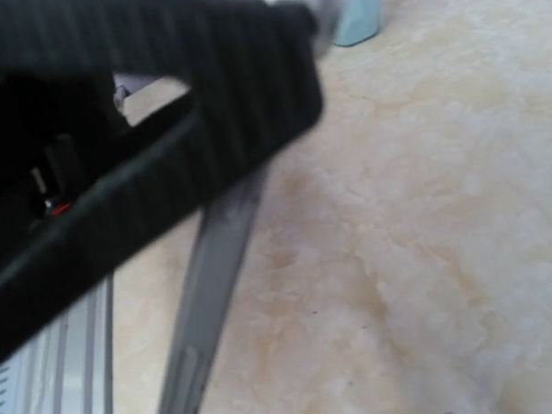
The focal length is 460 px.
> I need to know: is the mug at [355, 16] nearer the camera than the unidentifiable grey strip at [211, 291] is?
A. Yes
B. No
B
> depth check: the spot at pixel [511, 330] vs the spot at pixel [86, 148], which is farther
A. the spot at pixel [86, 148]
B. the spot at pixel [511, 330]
B
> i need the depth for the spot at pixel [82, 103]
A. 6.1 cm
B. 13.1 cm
B
